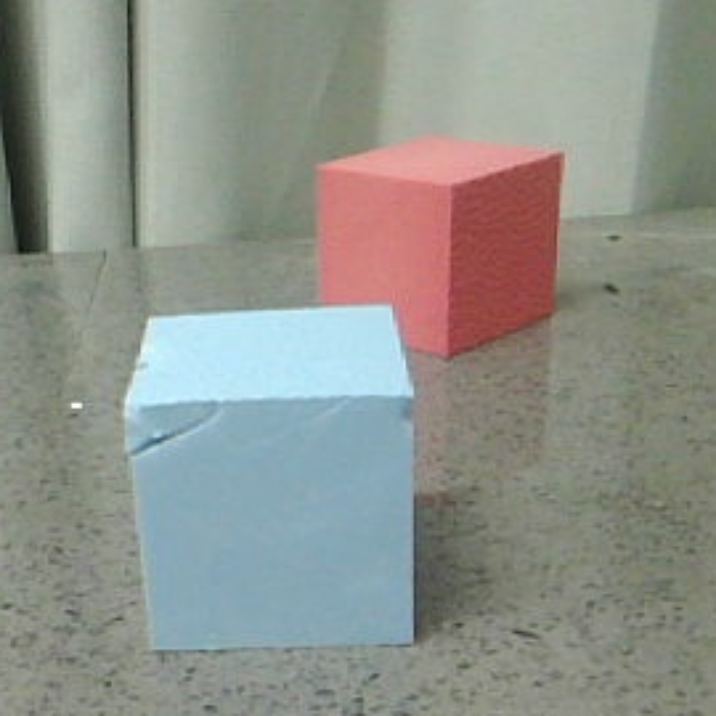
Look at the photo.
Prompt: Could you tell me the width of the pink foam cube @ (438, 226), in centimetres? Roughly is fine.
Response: 8 cm

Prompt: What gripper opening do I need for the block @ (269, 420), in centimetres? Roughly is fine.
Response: 6 cm

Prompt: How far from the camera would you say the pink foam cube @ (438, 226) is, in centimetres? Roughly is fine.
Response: 44 cm

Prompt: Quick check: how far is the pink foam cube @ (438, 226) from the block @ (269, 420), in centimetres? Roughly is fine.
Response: 20 cm

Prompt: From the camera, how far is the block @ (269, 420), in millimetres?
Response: 272 mm

